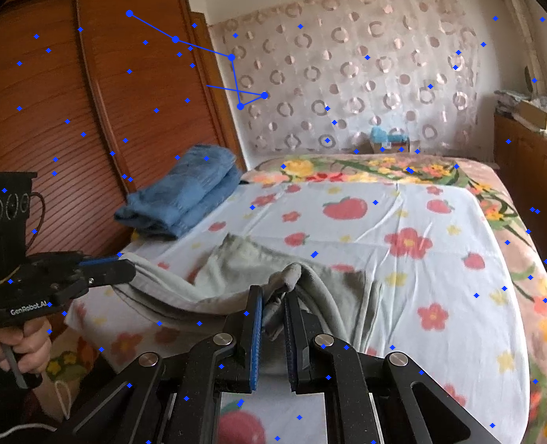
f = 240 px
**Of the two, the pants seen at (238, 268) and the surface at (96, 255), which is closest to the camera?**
The pants seen at (238, 268)

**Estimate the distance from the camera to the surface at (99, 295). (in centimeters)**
33.5 centimeters

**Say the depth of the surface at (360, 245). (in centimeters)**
31.4 centimeters

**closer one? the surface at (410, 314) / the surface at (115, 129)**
The surface at (410, 314)

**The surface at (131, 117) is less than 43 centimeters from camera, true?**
No

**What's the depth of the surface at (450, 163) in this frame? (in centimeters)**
107.8 centimeters

